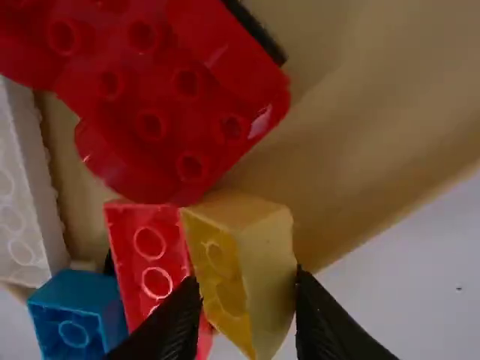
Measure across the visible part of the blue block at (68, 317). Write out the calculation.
Actual size ~ 3.4 cm
Edges: (34, 326), (122, 304)
Apparent size = sqrt((122 - 34)**2 + (326 - 304)**2) = 91 px
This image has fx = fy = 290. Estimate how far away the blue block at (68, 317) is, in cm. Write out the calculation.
Depth = focal length * actual size / apparent size = 290 * 3.4 / 91 = 10.8 cm
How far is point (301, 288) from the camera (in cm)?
8.4
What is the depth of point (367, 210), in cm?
10.3
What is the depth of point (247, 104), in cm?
7.4
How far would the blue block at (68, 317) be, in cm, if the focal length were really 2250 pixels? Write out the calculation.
Depth = focal length * actual size / apparent size = 2250 * 3.4 / 91 = 84.1 cm
